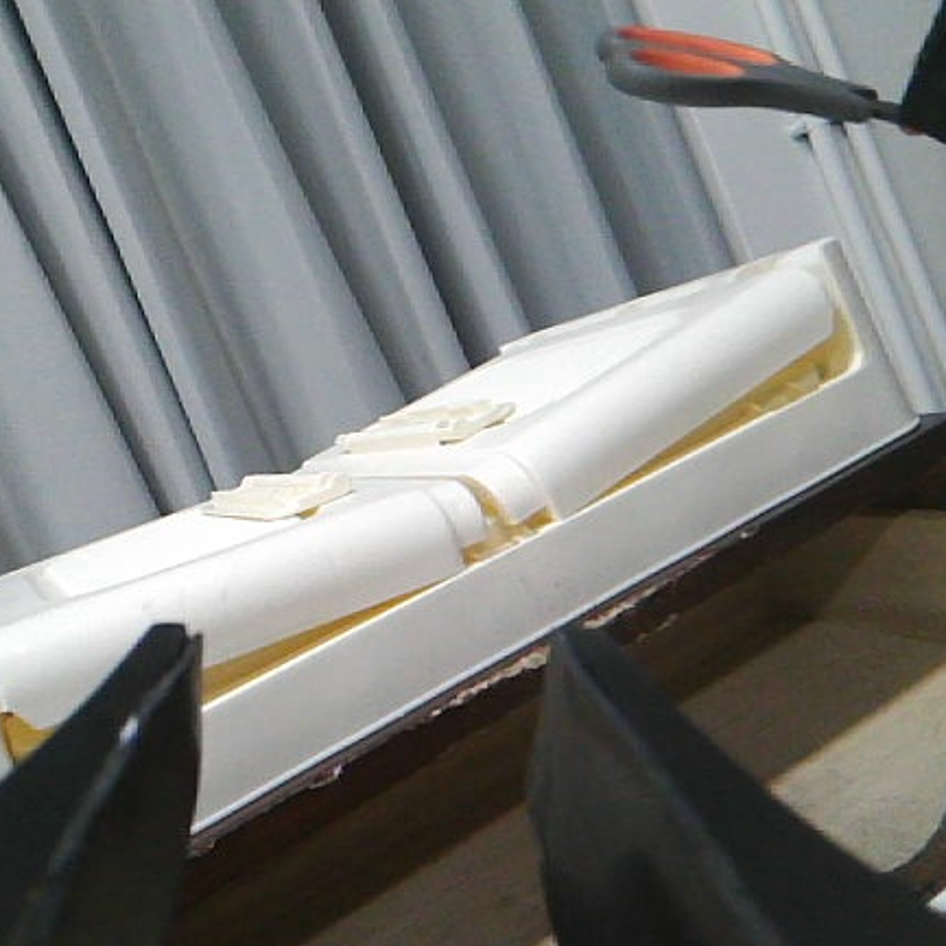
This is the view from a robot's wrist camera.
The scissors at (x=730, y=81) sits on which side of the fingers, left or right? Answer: Right.
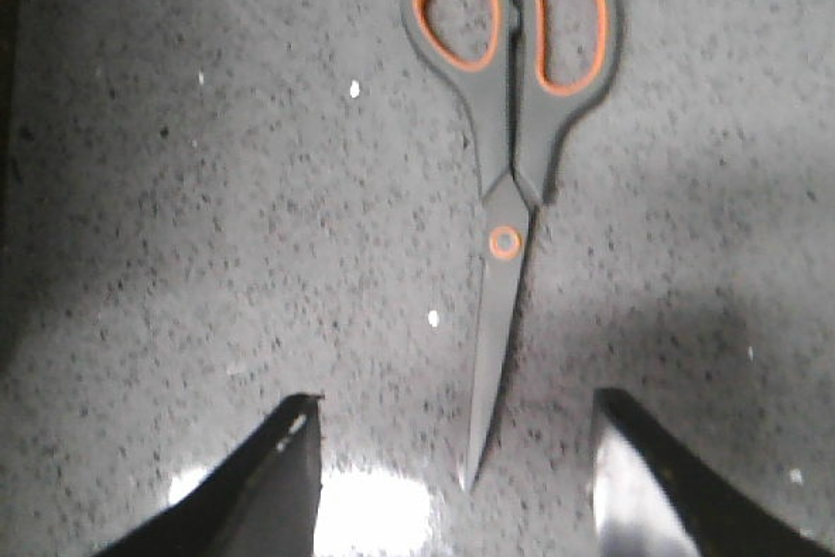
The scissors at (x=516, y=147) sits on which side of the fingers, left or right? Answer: Right.
